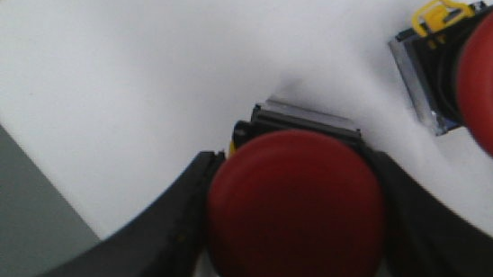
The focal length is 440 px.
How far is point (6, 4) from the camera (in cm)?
16.4
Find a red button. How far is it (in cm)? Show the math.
Position in the image: (297, 202)
Edge pixels: (209, 223), (383, 223)
Apparent span = 383 − 209 = 174 px
True span ≈ 3.7 cm
Distance = focal length × true span / apparent span = 440 × 3.7 / 174 = 9.4 cm
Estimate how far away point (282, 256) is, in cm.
9.1
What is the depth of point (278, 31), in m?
0.16
